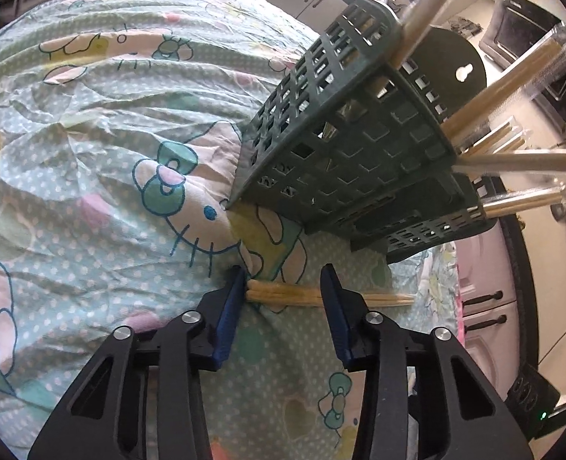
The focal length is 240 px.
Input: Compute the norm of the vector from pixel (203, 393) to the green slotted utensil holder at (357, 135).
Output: 13 cm
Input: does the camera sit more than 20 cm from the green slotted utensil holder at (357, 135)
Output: no
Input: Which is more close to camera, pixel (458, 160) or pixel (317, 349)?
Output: pixel (458, 160)
